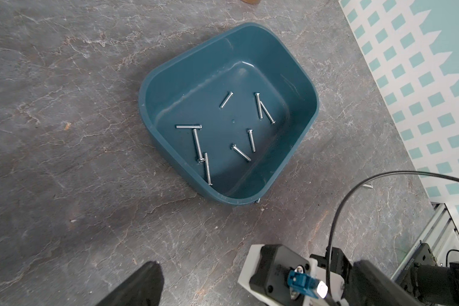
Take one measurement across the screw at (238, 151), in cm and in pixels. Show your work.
Real size ≈ 3.4 cm
Edge pixels: (231, 145), (249, 161)
Size in pixels = √((249 - 231)² + (161 - 145)²) = 24 px
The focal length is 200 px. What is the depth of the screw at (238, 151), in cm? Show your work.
Distance from the camera = focal length × real size / size in pixels = 200 × 3.4 / 24 = 28.3 cm
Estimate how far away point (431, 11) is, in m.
0.527
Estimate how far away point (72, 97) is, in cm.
21.2
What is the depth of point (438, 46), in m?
0.530
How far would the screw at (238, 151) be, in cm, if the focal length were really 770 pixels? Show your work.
Distance from the camera = focal length × real size / size in pixels = 770 × 3.4 / 24 = 109.1 cm
